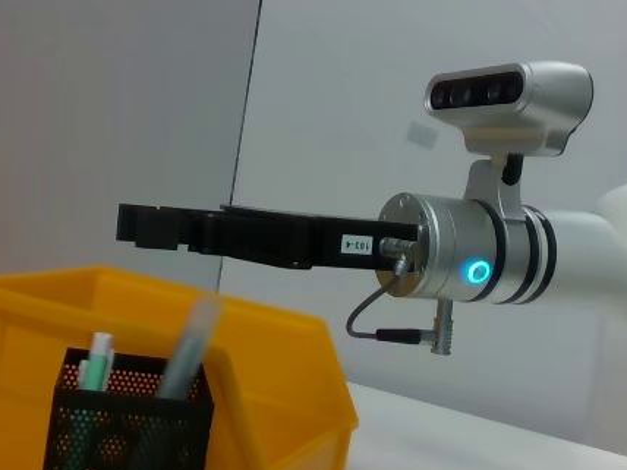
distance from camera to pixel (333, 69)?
It's 0.943 metres away.
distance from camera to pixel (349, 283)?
It's 0.945 metres away.
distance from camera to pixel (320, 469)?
It's 0.536 metres away.
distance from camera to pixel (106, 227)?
It's 0.765 metres away.
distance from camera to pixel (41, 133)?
It's 0.664 metres away.
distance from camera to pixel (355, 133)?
It's 0.938 metres away.
